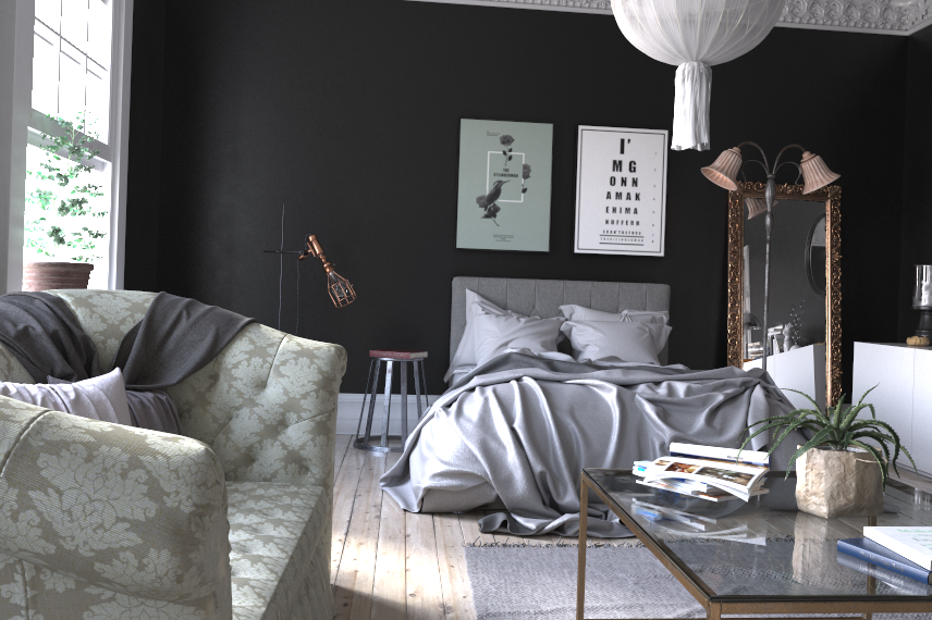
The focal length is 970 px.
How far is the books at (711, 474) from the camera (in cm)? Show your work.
Endpoints: (645, 468), (759, 480)
Physical span: about 35.9 cm
Apparent span = sqrt((759 - 645)^2 + (480 - 468)^2) = 115 px
Distance = focal length * physical span / apparent span = 970 * 35.9 / 115 = 302.8 cm
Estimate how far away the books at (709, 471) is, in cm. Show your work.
Endpoints: (634, 463), (761, 478)
Physical span: about 39.2 cm
Apparent span = sqrt((761 - 634)^2 + (478 - 463)^2) = 128 px
Distance = focal length * physical span / apparent span = 970 * 39.2 / 128 = 297.1 cm
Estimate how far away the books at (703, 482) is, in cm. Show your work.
Endpoints: (632, 474), (757, 488)
Physical span: about 39.3 cm
Apparent span = sqrt((757 - 632)^2 + (488 - 474)^2) = 126 px
Distance = focal length * physical span / apparent span = 970 * 39.3 / 126 = 302.5 cm
